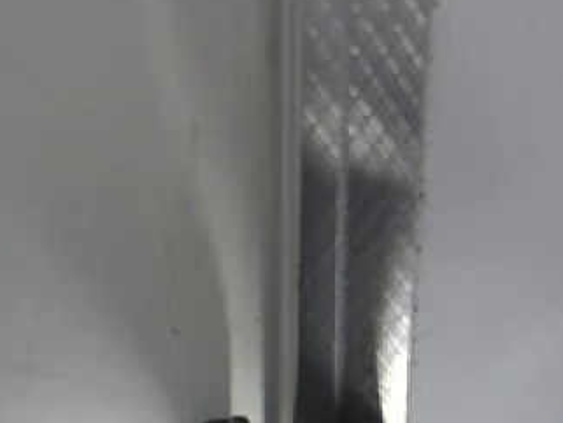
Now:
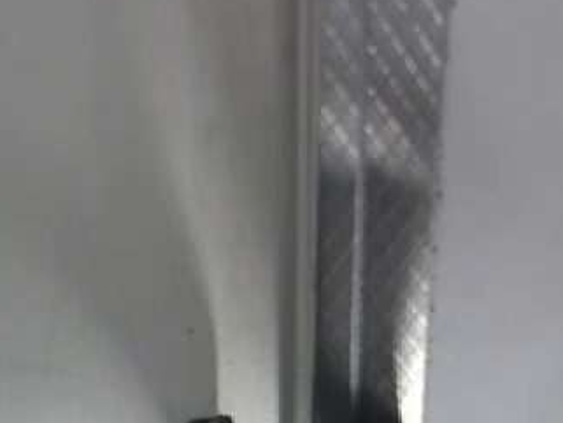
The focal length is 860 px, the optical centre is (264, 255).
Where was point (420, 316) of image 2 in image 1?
[403, 316]
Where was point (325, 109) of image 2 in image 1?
[307, 110]
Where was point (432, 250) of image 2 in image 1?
[415, 249]
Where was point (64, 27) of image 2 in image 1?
[50, 21]
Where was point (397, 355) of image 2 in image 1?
[380, 355]
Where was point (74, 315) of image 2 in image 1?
[60, 313]
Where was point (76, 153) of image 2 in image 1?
[62, 150]
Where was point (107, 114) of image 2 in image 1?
[94, 111]
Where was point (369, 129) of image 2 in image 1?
[351, 129]
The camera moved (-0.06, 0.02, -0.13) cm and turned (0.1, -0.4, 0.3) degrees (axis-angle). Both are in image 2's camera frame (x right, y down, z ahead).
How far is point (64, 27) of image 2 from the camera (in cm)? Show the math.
Match in image 1: (50, 21)
Lens distortion: small
Corrected for the turn = (50, 21) rotated by (-0.1, 0.4, -0.3) degrees = (55, 24)
Disparity in x = 55 - 64 = -9 px, too small to triangulate
Estimated depth ≈ 10.1 cm
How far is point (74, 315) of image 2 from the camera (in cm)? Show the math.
Match in image 1: (60, 313)
Lens distortion: small
Corrected for the turn = (60, 313) rotated by (-0.1, 0.4, -0.3) degrees = (67, 315)
Disparity in x = 67 - 74 = -7 px, too small to triangulate
Estimated depth ≈ 11.6 cm
